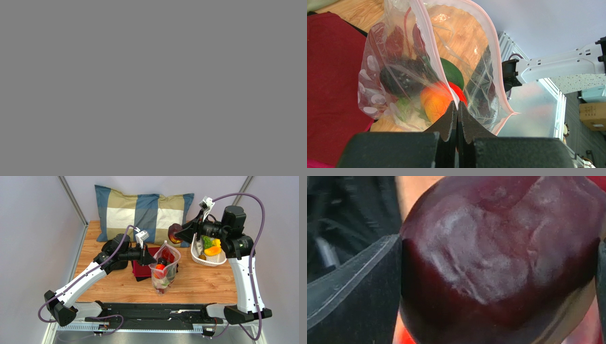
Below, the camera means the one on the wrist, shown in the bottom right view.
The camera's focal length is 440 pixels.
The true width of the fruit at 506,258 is 0.078 metres.
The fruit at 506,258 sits 0.128 metres from the camera.
